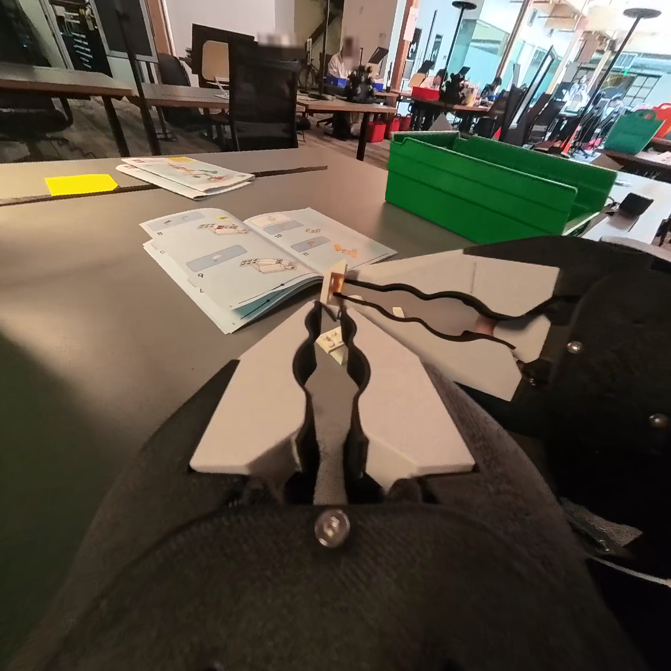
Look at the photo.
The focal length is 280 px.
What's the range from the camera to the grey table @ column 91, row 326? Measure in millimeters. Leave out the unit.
221
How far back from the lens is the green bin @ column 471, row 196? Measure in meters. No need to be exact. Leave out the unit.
0.40
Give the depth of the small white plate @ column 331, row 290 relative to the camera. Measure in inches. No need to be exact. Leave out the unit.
6
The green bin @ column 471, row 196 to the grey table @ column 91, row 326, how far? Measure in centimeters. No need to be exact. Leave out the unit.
47
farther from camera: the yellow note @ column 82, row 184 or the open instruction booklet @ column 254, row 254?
yellow note
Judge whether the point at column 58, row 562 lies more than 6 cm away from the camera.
Yes.
